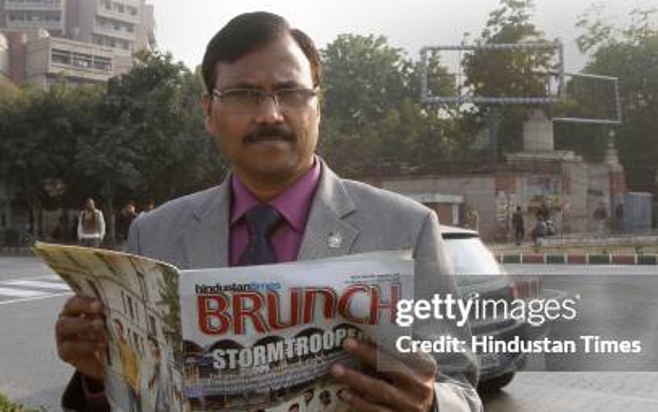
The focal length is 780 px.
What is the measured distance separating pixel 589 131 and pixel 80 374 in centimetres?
4271

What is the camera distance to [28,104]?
2873cm

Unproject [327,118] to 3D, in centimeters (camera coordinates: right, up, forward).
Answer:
(-10, 463, 4142)

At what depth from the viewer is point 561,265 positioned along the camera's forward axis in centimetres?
1915

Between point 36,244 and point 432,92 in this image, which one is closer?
point 36,244

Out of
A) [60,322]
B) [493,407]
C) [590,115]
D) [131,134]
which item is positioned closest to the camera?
[60,322]

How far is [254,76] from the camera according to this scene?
1.55 meters

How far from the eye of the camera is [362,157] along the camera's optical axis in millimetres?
35897

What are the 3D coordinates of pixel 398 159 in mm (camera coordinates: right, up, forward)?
(3140, 2124, 35542)

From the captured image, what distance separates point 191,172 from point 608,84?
24.9 meters

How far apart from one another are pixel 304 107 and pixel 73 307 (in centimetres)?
61

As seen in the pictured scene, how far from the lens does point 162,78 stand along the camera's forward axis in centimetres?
2705

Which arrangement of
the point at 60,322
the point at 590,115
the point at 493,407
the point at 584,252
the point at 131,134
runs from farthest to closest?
the point at 590,115 > the point at 131,134 > the point at 584,252 > the point at 493,407 > the point at 60,322

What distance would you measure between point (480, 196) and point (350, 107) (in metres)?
16.4

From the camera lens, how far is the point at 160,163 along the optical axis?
26.7 m

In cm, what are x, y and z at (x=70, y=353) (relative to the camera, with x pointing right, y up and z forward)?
(-51, -29, 151)

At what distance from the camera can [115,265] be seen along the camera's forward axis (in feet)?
4.22

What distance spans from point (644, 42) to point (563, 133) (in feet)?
20.8

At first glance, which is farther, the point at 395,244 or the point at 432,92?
the point at 432,92

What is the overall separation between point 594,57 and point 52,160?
3137cm

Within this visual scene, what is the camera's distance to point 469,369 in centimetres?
153

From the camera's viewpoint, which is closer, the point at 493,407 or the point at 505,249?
the point at 493,407

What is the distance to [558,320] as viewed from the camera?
504 centimetres
